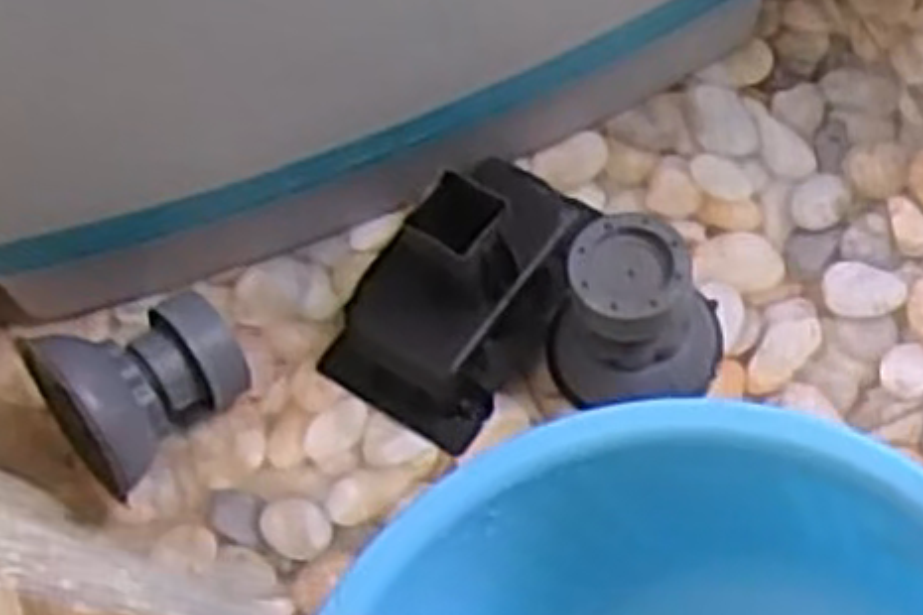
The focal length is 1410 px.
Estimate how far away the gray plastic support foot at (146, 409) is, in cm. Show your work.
Endpoints: (59, 428), (229, 326)
True span ≈ 11.2 cm
Span in the image = √((229 − 59)² + (428 − 326)²) = 198 px
Distance from the camera = focal length × true span / span in the image = 1410 × 11.2 / 198 = 79.8 cm
